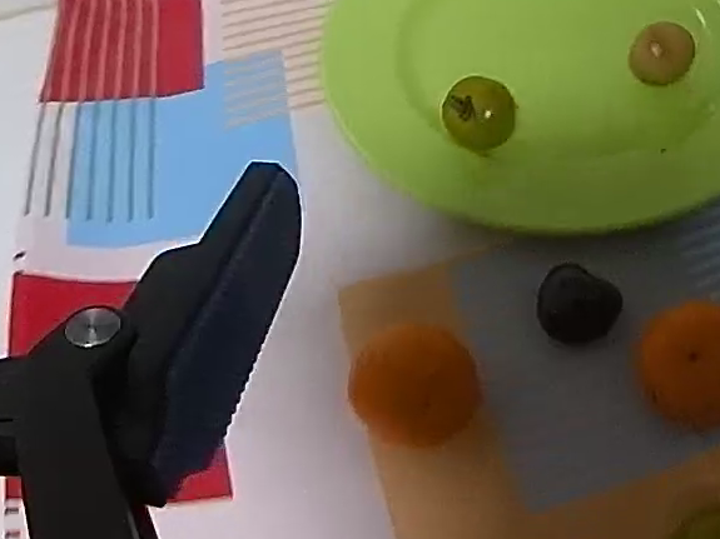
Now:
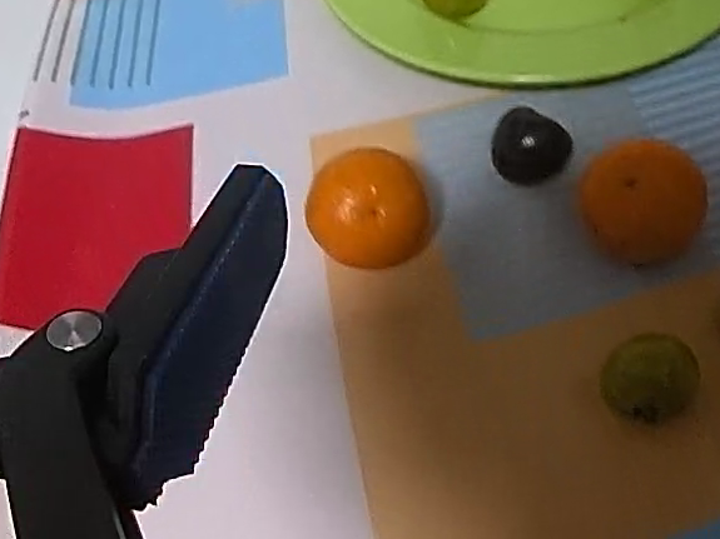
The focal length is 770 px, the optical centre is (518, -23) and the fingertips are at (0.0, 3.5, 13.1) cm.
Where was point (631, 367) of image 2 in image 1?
out of view
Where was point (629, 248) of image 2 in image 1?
[690, 416]
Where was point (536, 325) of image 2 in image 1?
[595, 494]
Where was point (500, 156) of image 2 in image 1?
[546, 317]
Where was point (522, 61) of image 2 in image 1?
[561, 204]
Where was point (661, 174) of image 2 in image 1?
out of view
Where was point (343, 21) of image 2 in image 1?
[361, 154]
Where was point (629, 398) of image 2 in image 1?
out of view
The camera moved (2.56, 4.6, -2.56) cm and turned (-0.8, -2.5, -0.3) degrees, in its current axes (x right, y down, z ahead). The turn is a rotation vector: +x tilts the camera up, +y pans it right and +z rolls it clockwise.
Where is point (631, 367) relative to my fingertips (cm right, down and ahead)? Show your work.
Match in image 1: out of view, so can't triangulate
Estimated depth: about 18.8 cm
Right of the camera: about 3.1 cm
Down from the camera: about 10.6 cm
From the fingertips = (right, down, depth) - fingertips = (3.1, 10.6, 18.8) - (0.0, 3.5, 13.1) = (3.1, 7.1, 5.7) cm
If I closed now, would that point be between the fingertips? no
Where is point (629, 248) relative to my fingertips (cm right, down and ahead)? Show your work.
Match in image 1: (690, 416)
Lens distortion: too large to triangulate
Estimated depth: about 22.3 cm
Right of the camera: about 3.4 cm
Down from the camera: about 8.3 cm
From the fingertips = (right, down, depth) - fingertips = (3.4, 8.3, 22.3) - (0.0, 3.5, 13.1) = (3.4, 4.8, 9.2) cm
If I closed now, would that point be between the fingertips? no
